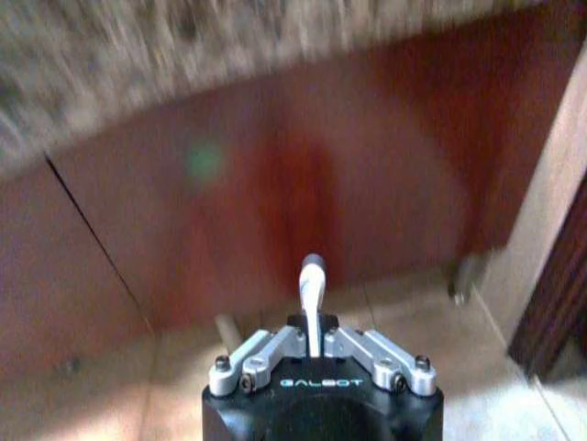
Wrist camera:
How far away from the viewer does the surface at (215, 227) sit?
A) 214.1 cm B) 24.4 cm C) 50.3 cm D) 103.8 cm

C

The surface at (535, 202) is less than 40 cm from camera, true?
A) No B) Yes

A

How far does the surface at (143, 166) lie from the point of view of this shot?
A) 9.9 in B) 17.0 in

B

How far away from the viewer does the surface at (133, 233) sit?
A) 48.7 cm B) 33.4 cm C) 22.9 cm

A

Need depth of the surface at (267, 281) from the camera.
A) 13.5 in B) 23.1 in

B

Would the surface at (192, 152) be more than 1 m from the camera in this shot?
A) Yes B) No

B

